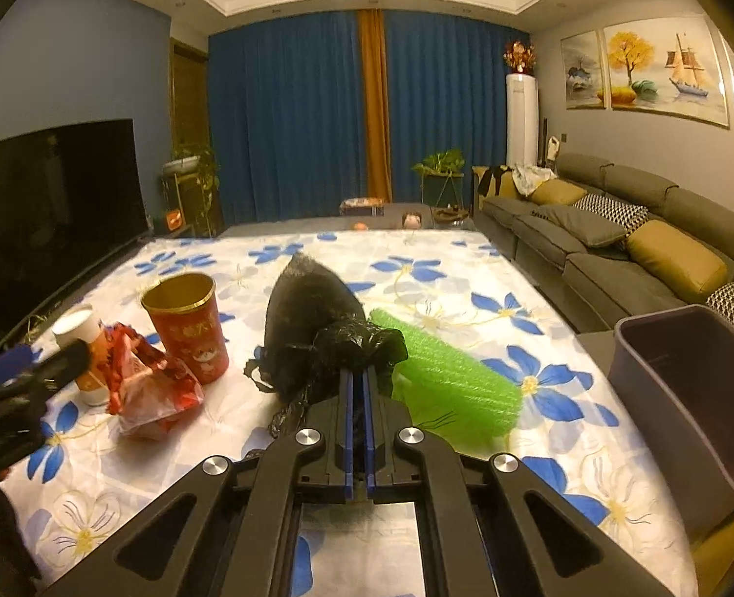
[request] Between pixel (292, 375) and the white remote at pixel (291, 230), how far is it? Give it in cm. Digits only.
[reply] no white remote visible
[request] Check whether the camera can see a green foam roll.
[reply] yes
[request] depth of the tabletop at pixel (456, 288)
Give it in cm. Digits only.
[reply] 37.9
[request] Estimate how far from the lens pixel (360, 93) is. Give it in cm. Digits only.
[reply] 265.5
